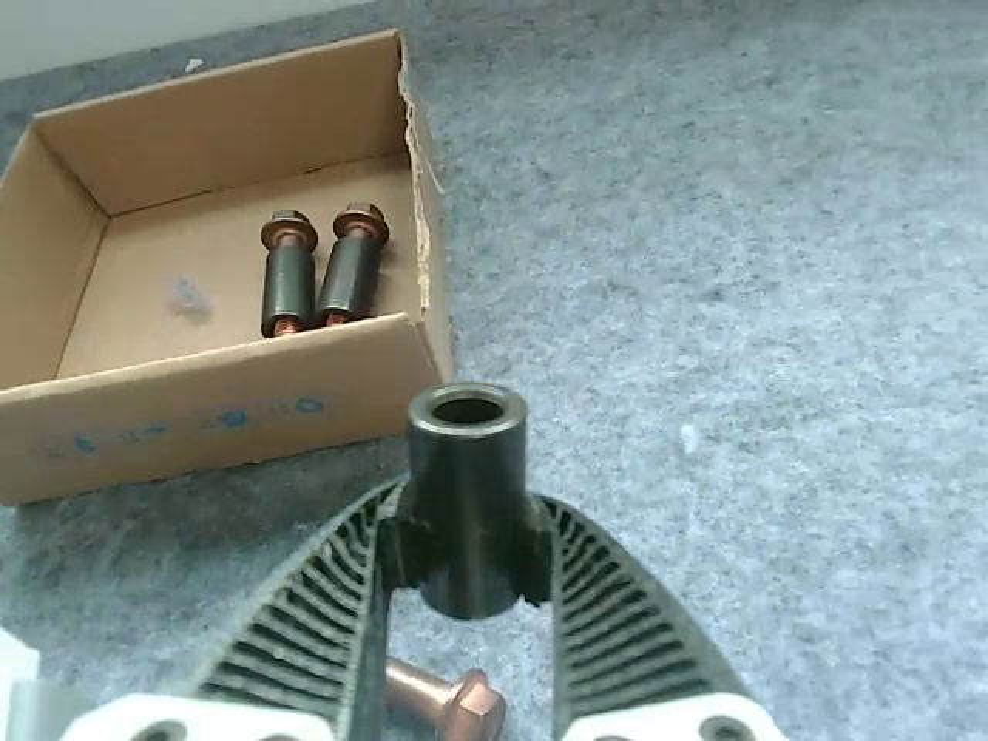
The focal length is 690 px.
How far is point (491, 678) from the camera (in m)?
0.174
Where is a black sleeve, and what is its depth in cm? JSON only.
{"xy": [463, 487], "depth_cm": 10.0}
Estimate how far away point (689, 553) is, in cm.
18.4
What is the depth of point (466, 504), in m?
0.101
